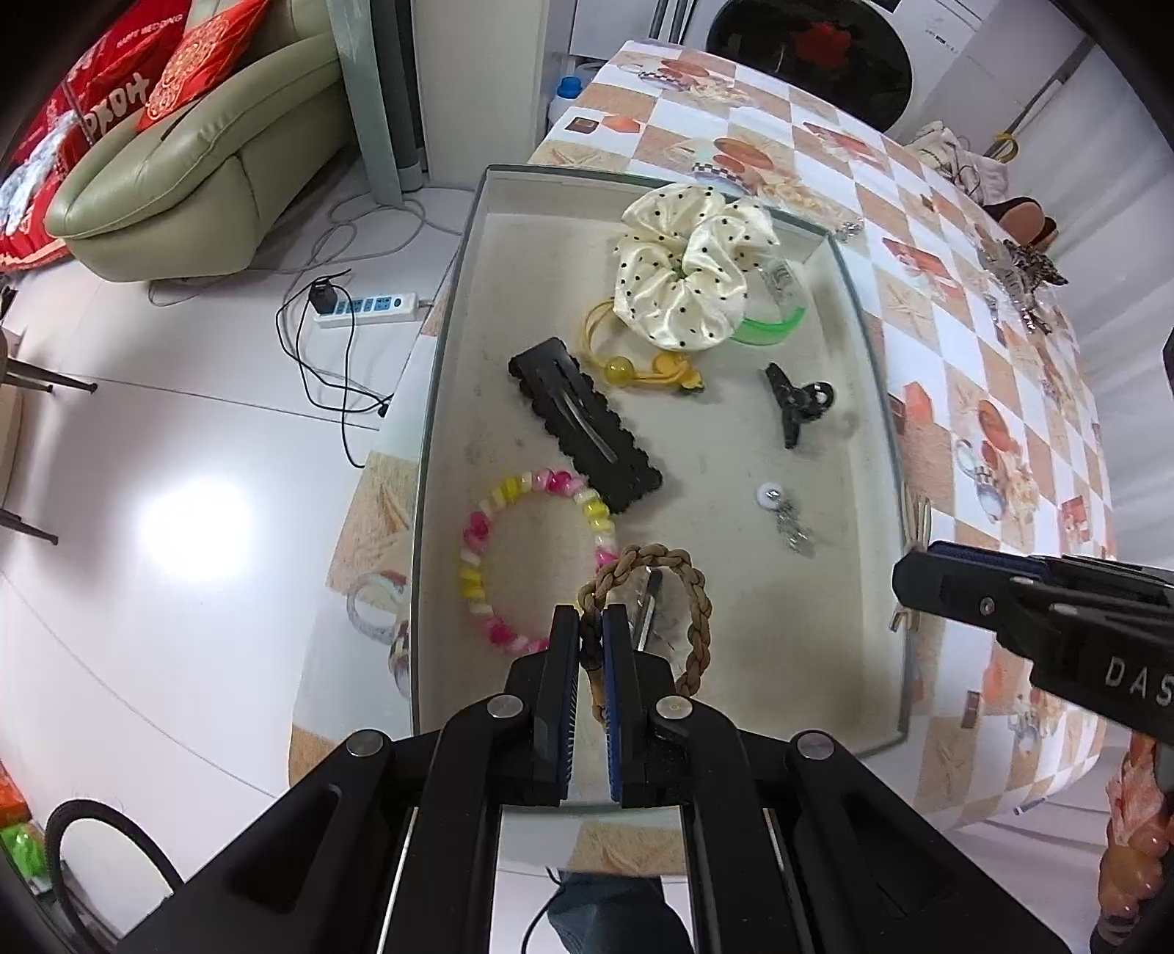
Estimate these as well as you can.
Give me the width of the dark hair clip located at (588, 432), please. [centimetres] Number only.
2.7
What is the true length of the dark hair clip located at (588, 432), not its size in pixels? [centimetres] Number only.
7.9
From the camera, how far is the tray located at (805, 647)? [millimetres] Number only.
188
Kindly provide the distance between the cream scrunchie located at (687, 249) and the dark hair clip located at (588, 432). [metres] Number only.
0.097
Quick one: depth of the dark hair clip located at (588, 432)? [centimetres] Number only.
18.7
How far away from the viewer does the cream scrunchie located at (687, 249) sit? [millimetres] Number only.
180
